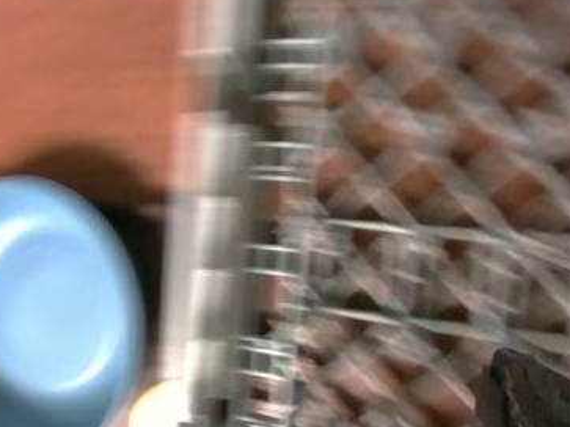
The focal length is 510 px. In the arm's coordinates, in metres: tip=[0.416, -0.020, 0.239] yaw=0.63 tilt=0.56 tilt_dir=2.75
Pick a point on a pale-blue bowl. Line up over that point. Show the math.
Pale-blue bowl: at (19, 295)
Going straight down, the gripper lands at: (342, 281)
Gap right in the image ≈ -0.251 m
Gap up in the image ≈ -0.021 m
Image right, in the arm's axes = (cos(yaw), sin(yaw)) = (cos(0.63), sin(0.63)) = (0.808, 0.589)
Image up, in the arm's axes = (-sin(yaw), cos(yaw)) = (-0.589, 0.808)
Move = gap right × image right + gap up × image up = -0.251 × (0.808, 0.589) + (-0.021) × (-0.589, 0.808) = (-0.190, -0.165) m
Target = tip + move = (0.416, -0.020) + (-0.190, -0.165) = (0.226, -0.185) m
Distance to move = √((-0.190)² + (-0.165)²) = 0.252 m
Already lined up (within 0.02 m)? 0.252 ≥ 0.02, so no
